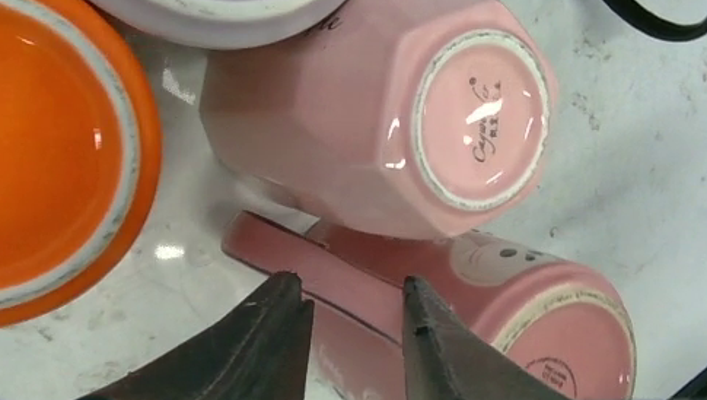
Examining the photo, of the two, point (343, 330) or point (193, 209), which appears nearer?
point (343, 330)

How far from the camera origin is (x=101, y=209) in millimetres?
147

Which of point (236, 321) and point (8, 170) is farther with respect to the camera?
point (8, 170)

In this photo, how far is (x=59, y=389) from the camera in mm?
235

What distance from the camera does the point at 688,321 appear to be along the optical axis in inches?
16.99

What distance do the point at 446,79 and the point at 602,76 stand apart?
221 millimetres

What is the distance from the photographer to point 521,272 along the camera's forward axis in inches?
7.41

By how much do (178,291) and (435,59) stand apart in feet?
0.49

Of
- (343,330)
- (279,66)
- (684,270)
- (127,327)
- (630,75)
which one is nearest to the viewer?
(279,66)

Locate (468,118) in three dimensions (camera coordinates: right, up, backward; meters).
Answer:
(0.030, 0.021, -0.163)

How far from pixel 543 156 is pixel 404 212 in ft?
0.15

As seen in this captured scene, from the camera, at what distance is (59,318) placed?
9.06 inches

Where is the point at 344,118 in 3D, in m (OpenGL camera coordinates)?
(-0.002, 0.020, -0.161)

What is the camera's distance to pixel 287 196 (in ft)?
0.71

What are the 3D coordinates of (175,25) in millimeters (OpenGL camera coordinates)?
(-42, 41, -150)

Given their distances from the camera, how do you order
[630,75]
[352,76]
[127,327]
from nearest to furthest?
[352,76], [127,327], [630,75]

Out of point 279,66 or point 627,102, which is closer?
point 279,66

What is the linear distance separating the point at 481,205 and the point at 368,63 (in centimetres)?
4.8

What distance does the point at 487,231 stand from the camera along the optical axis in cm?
32.3

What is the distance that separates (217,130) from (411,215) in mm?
97

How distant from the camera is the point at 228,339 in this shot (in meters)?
0.10

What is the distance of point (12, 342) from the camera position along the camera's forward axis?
22.4cm

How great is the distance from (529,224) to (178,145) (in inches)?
7.50
